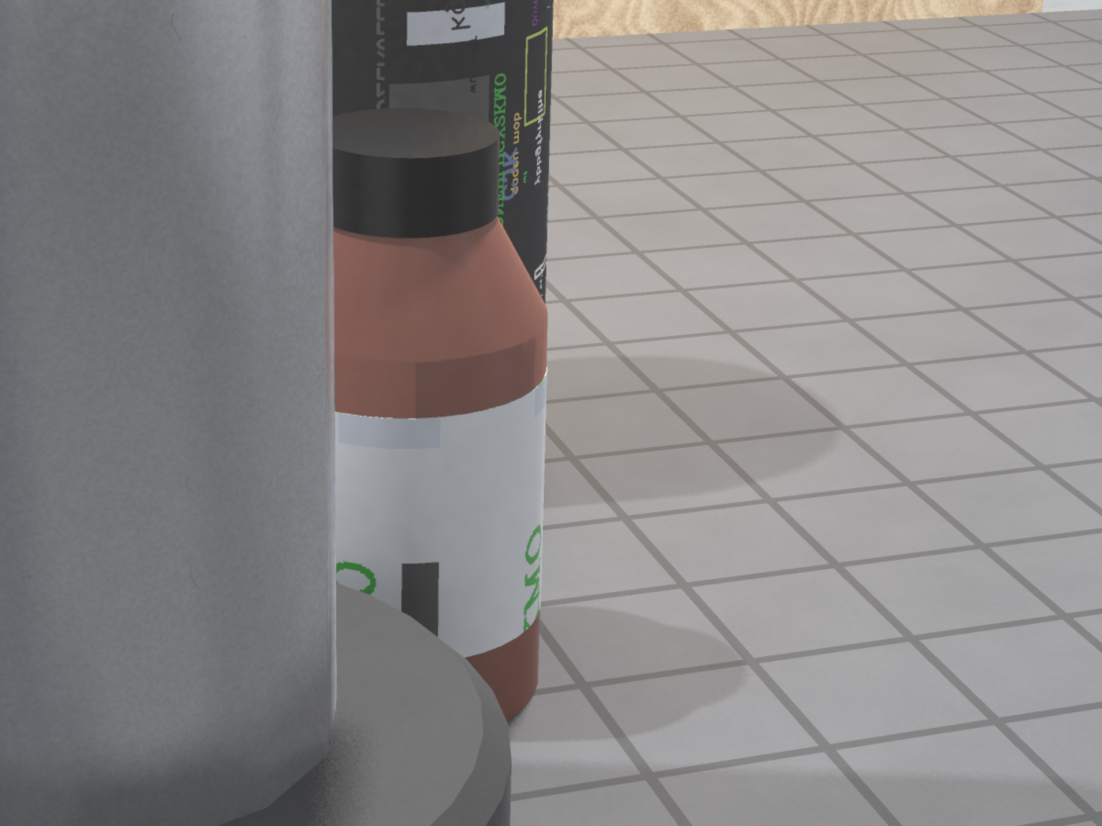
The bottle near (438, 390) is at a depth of 0.378 metres.
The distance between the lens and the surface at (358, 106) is 0.449 metres.
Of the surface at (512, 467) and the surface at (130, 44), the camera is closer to the surface at (130, 44).
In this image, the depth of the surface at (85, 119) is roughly 0.269 metres.
